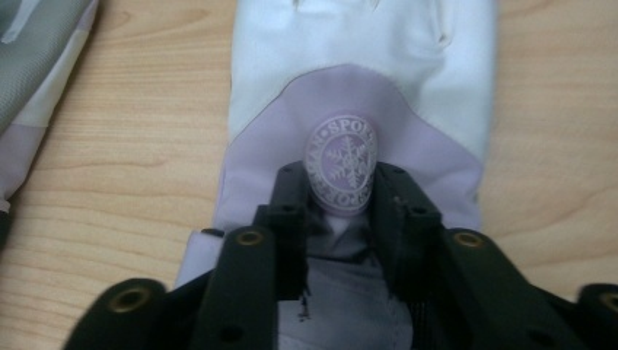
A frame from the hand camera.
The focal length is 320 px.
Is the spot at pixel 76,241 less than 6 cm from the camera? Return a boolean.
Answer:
false
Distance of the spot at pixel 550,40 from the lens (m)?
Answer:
about 0.149 m
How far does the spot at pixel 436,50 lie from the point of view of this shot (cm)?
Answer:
about 11.8 cm
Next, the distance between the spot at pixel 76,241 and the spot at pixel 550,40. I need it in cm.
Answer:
about 24.3 cm
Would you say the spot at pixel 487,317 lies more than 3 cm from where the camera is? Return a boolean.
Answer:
true
